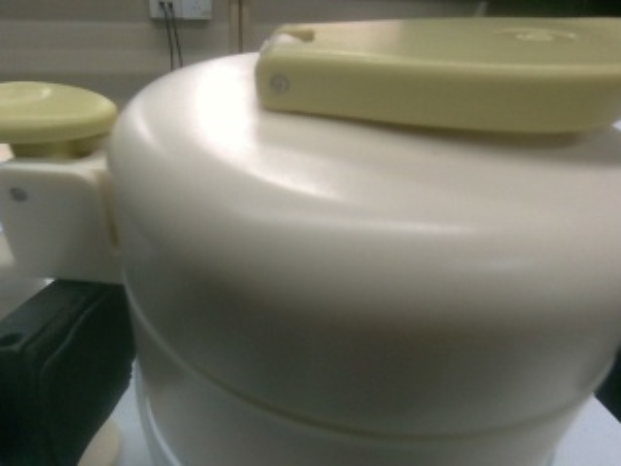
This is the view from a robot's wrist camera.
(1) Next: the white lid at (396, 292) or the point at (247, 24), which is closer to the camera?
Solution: The white lid at (396, 292)
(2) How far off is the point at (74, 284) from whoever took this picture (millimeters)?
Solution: 66 mm
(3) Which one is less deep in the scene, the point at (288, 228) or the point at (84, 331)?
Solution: The point at (288, 228)
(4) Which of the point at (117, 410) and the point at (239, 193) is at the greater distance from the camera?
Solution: The point at (117, 410)
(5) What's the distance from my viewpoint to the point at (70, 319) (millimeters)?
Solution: 61 mm
